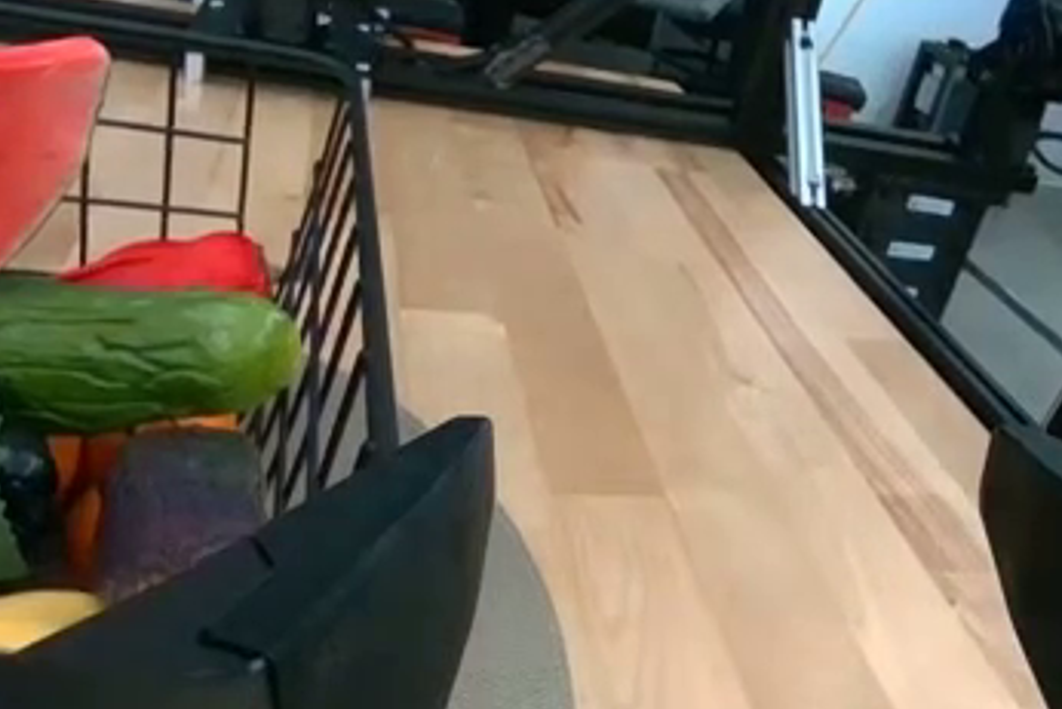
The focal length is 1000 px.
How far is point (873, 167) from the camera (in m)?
0.879
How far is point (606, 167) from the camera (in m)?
0.723
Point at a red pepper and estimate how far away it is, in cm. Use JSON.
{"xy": [219, 259], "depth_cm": 33.7}
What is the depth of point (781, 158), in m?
0.813
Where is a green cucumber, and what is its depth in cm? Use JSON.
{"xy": [102, 360], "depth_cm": 24.8}
